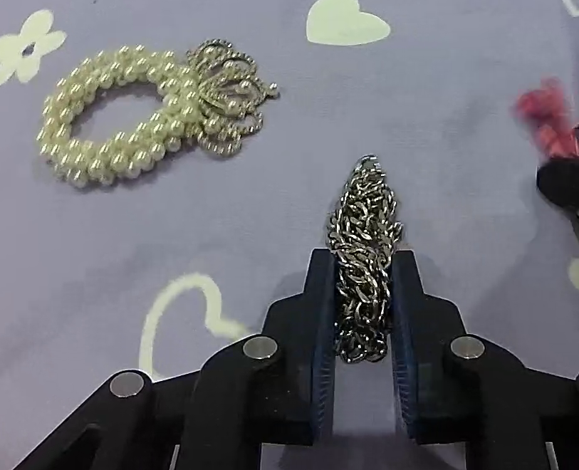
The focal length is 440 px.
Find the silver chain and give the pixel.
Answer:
(364,226)

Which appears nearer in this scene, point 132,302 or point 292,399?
point 292,399

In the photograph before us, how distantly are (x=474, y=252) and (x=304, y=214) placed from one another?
5.6cm

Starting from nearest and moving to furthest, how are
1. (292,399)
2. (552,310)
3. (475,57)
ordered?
(292,399), (552,310), (475,57)

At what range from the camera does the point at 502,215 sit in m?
0.135

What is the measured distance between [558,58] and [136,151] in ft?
0.593

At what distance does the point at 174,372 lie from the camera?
0.119m

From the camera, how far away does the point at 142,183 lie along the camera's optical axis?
14.2 cm

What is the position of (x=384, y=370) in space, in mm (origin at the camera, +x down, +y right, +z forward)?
(39, 25, 118)

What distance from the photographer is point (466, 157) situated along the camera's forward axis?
145mm

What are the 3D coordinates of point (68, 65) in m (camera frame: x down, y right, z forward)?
(-0.064, -0.095, 0.158)

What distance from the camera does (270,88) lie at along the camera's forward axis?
0.157m

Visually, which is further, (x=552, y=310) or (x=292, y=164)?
(x=292, y=164)

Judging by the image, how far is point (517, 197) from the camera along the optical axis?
0.449 feet

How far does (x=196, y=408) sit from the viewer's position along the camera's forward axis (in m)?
0.070

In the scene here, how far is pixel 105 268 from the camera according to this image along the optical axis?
0.429 feet

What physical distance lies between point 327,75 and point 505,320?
4.31 inches
